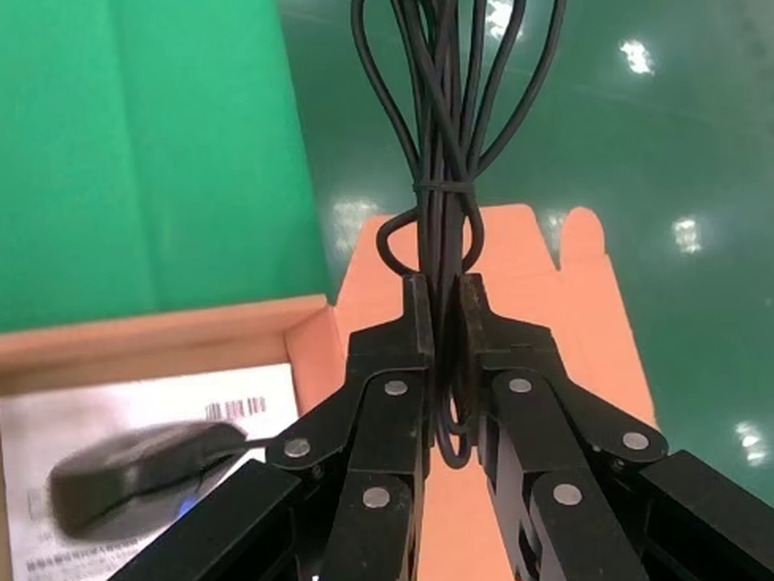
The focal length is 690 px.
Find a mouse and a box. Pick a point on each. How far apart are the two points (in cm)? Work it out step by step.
Mouse: pixel (122, 483), depth ≈ 28.6 cm
Box: pixel (295, 330), depth ≈ 36.5 cm
Gap in the image plane ≈ 8.4 cm
Depth gap = 36.5 - 28.6 = 7.9 cm
Distance = √(gap in the image plane² + depth gap²) = √(8.4² + 7.9²) = 11.5 cm
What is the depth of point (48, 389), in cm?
31.0
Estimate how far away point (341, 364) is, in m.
0.333
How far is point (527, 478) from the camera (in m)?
0.092
